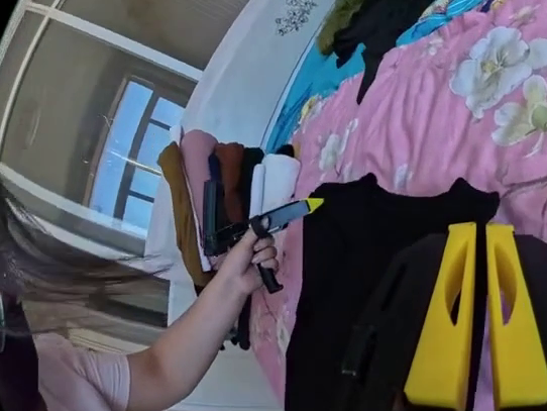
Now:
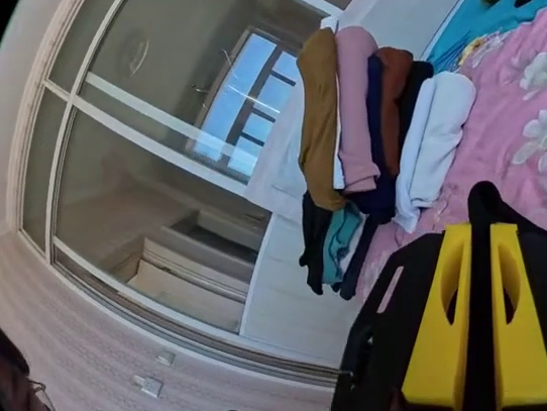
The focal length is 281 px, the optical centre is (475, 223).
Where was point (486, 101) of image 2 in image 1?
[305, 175]
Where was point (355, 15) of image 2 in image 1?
[213, 76]
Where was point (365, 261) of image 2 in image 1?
[251, 320]
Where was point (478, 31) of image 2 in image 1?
[315, 88]
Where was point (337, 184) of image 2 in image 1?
[204, 266]
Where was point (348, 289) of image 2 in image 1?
[244, 342]
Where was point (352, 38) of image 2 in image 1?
[194, 143]
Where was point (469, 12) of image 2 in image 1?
[313, 62]
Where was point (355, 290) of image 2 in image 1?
[250, 343]
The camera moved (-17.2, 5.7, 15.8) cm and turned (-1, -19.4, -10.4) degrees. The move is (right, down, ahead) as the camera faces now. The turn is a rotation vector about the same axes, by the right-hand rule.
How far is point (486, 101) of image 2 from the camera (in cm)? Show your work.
In image 1: (305, 175)
Lens distortion: too large to triangulate
Estimated depth: about 48.9 cm
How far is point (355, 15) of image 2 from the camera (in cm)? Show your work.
In image 1: (213, 76)
Lens distortion: too large to triangulate
Estimated depth: about 94.4 cm
